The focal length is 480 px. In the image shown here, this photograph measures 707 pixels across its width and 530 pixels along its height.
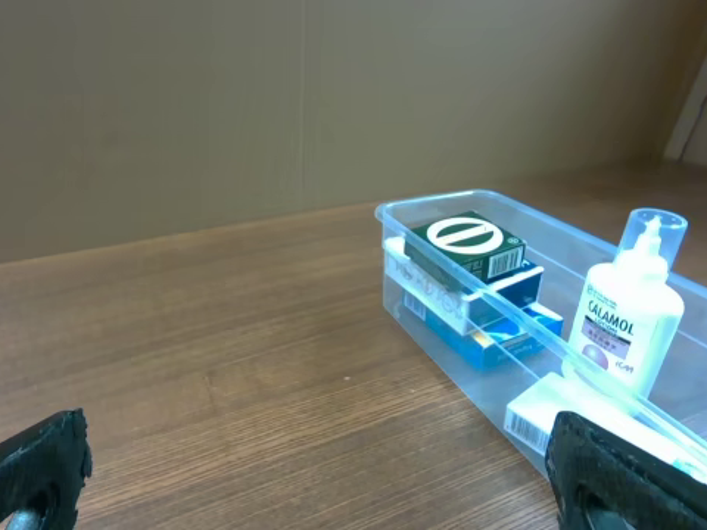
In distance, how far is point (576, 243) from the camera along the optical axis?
391 millimetres

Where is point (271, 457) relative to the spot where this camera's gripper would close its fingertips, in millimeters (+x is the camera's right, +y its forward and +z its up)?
(-46, 210, -90)

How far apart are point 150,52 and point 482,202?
38.3 centimetres

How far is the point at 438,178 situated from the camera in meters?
0.766

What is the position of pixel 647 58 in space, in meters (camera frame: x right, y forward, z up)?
(0.506, 0.856, 0.358)

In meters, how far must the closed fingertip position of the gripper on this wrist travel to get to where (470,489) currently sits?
0.235

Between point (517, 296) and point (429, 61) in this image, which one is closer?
point (517, 296)

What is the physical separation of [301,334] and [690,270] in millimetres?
444

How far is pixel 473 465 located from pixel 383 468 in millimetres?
57

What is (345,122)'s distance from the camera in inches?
25.50

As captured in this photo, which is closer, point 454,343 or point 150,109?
point 454,343

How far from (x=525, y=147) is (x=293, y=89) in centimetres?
42.9

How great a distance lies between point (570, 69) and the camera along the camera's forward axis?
31.02 inches

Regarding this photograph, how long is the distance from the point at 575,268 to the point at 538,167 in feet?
1.689

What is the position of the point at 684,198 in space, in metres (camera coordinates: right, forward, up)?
(0.510, 0.770, 0.104)

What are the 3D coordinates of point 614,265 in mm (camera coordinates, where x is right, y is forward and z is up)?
(168, 318, -1)

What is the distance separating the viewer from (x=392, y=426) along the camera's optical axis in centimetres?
33.3

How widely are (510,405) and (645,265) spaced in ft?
0.392

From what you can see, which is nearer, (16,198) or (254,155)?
(16,198)

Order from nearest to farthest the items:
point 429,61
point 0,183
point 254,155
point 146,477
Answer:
point 146,477 < point 0,183 < point 254,155 < point 429,61

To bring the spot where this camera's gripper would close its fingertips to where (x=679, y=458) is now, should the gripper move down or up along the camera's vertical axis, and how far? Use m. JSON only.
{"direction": "down", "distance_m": 0.050}

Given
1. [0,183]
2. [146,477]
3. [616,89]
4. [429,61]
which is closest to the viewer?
[146,477]

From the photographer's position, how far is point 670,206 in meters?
0.735

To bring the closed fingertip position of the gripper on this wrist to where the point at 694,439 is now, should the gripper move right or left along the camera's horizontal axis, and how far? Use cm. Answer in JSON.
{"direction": "right", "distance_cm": 14.9}

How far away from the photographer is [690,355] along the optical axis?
0.326 m

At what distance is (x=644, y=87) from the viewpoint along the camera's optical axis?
886 millimetres

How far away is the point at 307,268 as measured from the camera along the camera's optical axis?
0.532 meters
